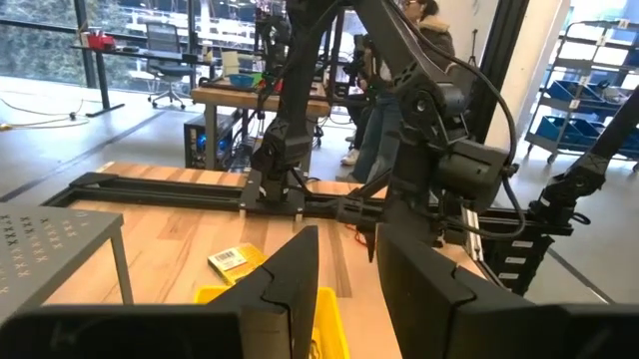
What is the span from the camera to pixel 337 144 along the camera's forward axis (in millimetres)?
3812

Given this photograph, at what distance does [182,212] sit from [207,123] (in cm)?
143.9

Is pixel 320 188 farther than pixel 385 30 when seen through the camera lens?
Yes

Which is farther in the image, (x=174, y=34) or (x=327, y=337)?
(x=174, y=34)

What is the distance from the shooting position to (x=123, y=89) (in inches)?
170.72

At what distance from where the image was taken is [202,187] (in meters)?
0.670

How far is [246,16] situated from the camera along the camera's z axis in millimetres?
3729

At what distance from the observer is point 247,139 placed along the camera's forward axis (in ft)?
9.678

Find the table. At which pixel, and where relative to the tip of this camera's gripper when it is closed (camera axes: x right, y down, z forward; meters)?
[339,236], offset (0.023, 0.080, 0.484)

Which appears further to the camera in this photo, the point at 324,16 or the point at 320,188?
the point at 320,188

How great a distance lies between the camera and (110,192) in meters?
0.606

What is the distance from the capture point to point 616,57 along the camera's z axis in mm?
3710

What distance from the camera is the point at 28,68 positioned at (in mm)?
4120

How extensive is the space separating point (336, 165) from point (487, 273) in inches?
104.96

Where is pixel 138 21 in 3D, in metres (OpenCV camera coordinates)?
(-2.199, -1.934, 3.832)

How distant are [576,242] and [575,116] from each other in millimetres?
2050

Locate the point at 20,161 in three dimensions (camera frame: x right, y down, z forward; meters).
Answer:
(-2.412, -0.173, 2.560)

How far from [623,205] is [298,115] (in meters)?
4.148
